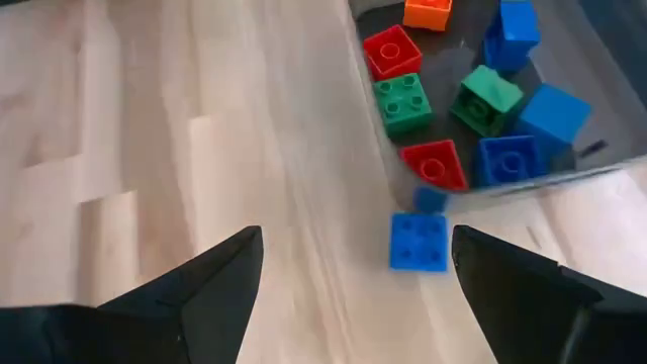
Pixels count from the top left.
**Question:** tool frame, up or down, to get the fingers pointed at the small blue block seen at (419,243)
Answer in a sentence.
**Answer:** Move the gripper down.

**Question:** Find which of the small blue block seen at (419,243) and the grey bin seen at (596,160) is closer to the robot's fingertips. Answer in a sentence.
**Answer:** The small blue block is nearest.

